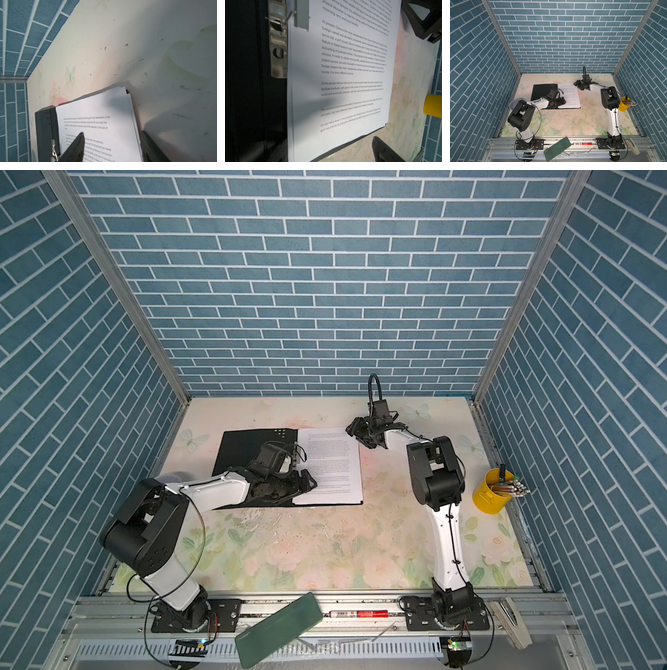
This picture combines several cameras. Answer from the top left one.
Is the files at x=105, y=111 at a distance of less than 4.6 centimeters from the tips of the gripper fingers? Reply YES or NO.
YES

